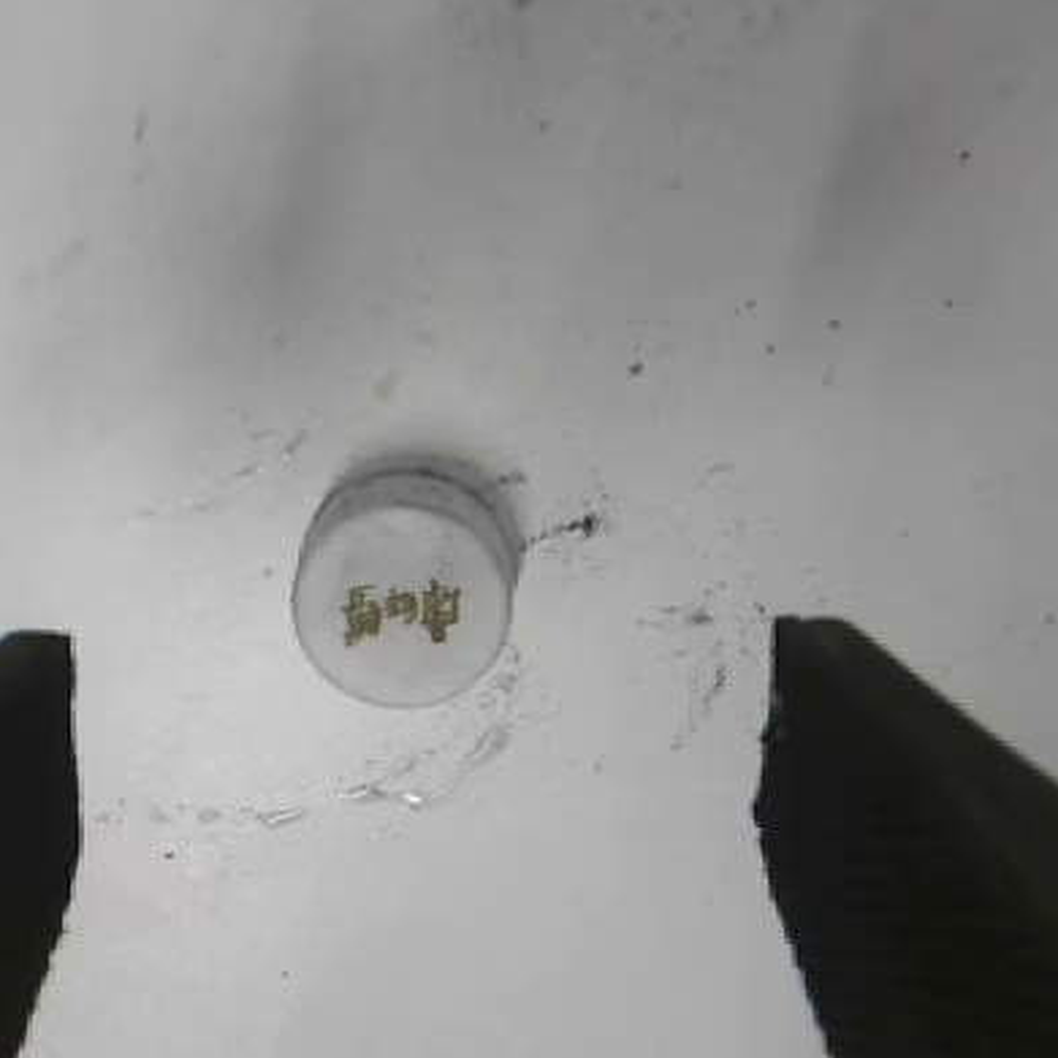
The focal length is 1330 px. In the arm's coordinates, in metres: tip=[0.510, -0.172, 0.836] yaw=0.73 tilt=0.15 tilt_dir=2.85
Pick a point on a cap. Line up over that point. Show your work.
Cap: at (408, 592)
Spot straight below the gripper: (447, 533)
Gap right in the image ≈ -0.005 m
Gap up in the image ≈ -0.008 m
Image right, in the arm's axes = (cos(yaw), sin(yaw)) = (cos(0.73), sin(0.73)) = (0.745, 0.667)
Image up, in the arm's axes = (-sin(yaw), cos(yaw)) = (-0.667, 0.745)
Move = gap right * image right + gap up * image up = -0.005 * (0.745, 0.667) + (-0.008) * (-0.667, 0.745) = (0.002, -0.009) m
New position = tip + move = (0.510, -0.172) + (0.002, -0.009) = (0.512, -0.181) m
Length of the move = sqrt(0.002^2 + (-0.009)^2) = 0.009 m
Lined up to begin with (within 0.02 m)? 0.009 < 0.02, so yes
